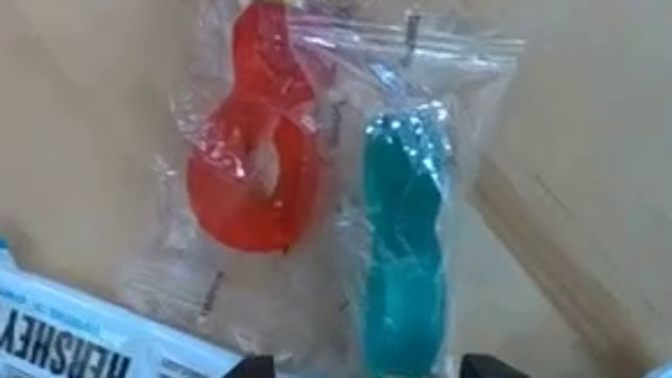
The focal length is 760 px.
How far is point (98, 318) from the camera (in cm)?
13.8
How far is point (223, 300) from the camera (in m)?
0.141
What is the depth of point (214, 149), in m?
0.136
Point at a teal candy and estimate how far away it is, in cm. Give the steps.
Position in the image: (408, 151)
Opposite edges: (406, 112), (406, 376)
Size in pixels = 376 - 112 = 264 px
Real size ≈ 4.4 cm
Depth = focal length · real size / size in pixels = 760 · 4.4 / 264 = 12.7 cm
